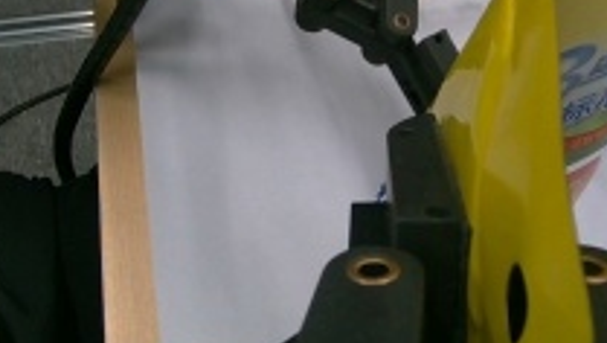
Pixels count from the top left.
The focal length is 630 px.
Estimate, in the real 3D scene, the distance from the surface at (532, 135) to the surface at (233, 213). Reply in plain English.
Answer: Between the surface at (532, 135) and the surface at (233, 213), the distance is 22.5 centimetres.
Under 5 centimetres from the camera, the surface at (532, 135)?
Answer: no
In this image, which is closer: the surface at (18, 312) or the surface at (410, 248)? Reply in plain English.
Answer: Comparing the surface at (18, 312) with the surface at (410, 248), the nearer to the camera is the surface at (410, 248).
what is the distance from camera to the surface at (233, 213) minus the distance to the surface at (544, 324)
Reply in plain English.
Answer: How much farther the surface at (233, 213) is than the surface at (544, 324) from the camera: 22.4 centimetres.
